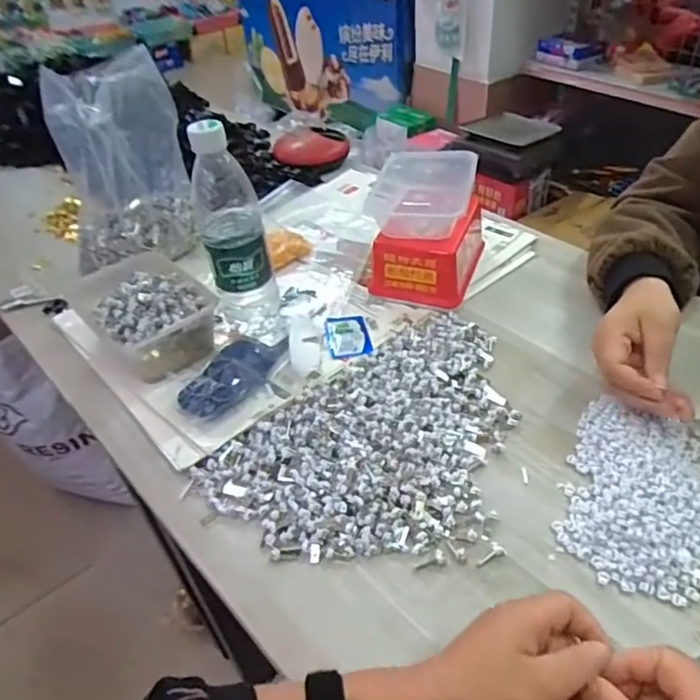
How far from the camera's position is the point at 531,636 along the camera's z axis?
0.34 meters

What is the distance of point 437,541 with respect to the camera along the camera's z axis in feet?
1.51

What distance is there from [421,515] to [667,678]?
201mm

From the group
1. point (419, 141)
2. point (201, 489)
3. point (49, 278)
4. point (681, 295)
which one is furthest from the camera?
point (419, 141)

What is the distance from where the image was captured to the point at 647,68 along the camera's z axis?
1730mm

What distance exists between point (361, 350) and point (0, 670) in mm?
1291

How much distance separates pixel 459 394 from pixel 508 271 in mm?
236

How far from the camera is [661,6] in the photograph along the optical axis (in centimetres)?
183.7

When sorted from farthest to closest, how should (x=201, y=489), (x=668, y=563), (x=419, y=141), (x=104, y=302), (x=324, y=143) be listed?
(x=419, y=141) → (x=324, y=143) → (x=104, y=302) → (x=201, y=489) → (x=668, y=563)

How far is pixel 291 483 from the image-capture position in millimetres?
504

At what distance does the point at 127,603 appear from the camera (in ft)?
4.85

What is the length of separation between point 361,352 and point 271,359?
96mm

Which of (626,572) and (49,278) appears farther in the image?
(49,278)

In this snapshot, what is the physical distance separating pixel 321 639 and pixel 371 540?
0.265 feet

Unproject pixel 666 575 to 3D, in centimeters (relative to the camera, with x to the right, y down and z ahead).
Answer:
(23.3, 16.6, 42.0)

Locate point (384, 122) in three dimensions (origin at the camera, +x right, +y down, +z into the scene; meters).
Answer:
(0.128, -0.836, 2.153)

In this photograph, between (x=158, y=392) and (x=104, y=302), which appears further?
(x=104, y=302)

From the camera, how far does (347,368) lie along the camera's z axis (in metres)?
0.61

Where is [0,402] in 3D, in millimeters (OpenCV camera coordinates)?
(-639, 96, 1104)

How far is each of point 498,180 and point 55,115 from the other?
147.9cm

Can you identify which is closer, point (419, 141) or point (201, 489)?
point (201, 489)

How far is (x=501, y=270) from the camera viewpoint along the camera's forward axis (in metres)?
0.73

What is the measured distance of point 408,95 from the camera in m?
2.23
